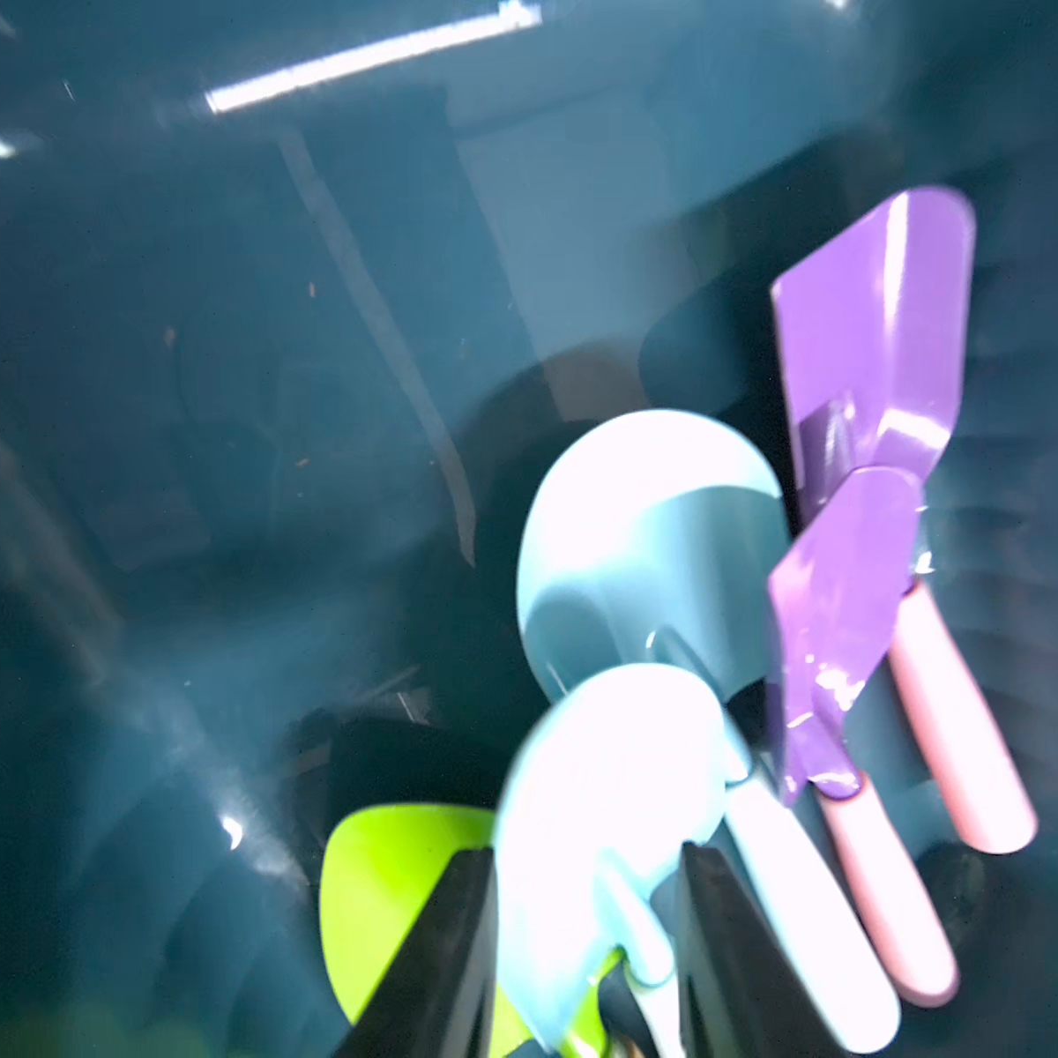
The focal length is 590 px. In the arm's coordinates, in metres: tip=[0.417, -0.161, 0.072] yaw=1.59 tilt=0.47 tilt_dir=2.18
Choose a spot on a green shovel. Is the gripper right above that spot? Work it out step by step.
Green shovel: pixel (381, 880)
Spot straight below the gripper: (570, 841)
Offset right in the picture ≈ -0.029 m
Offset up in the picture ≈ -0.020 m
Picture right, in the arm's axes = (cos(yaw), sin(yaw)) = (cos(1.59), sin(1.59)) = (-0.019, 1.000)
Picture up, in the arm's axes = (-sin(yaw), cos(yaw)) = (-1.000, -0.019)
Move = offset right × picture right + offset up × picture up = -0.029 × (-0.019, 1.000) + (-0.020) × (-1.000, -0.019) = (0.021, -0.029) m
Goal = tip + move = (0.417, -0.161) + (0.021, -0.029) = (0.438, -0.190) m
Distance to move = √(0.021² + (-0.029)²) = 0.036 m
Lined up (within 0.02 m)? 0.036 ≥ 0.02, so no
